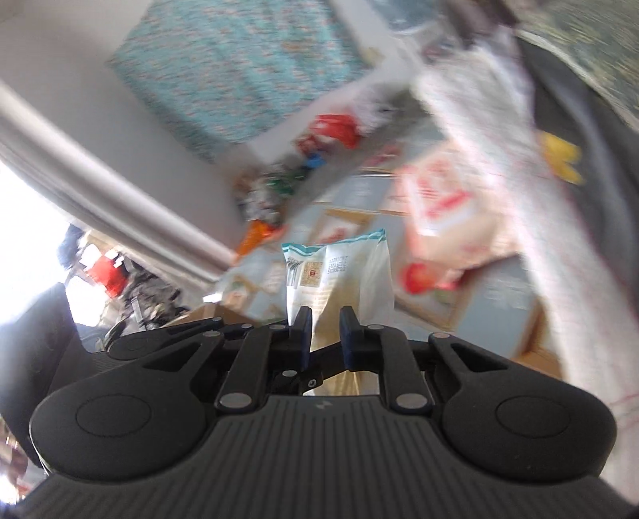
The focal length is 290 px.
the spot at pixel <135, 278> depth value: 187 cm
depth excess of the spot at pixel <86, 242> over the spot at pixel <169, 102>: 45 cm
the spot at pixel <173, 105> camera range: 166 cm
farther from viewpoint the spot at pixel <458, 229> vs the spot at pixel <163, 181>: the spot at pixel <163, 181>
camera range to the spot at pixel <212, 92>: 162 cm
